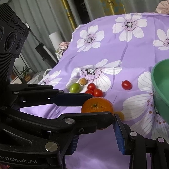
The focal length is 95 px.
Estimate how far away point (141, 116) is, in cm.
18.0
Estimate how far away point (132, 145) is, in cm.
6.6
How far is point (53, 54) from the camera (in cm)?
140.2
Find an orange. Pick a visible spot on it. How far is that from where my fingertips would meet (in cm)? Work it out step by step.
Where the fingertips would meet: at (98, 117), depth ≈ 12.9 cm
Orange: at (97, 107), depth ≈ 10.3 cm
Ahead = object depth - fingertip depth = 10.3 - 12.9 = -2.6 cm
Right of the fingertips ≈ -0.1 cm
Down from the fingertips ≈ -2.0 cm
Straight-line distance = sqrt(ahead^2 + right^2 + down^2) = sqrt((-2.6)^2 + (-0.1)^2 + (-2.0)^2) = 3.3 cm
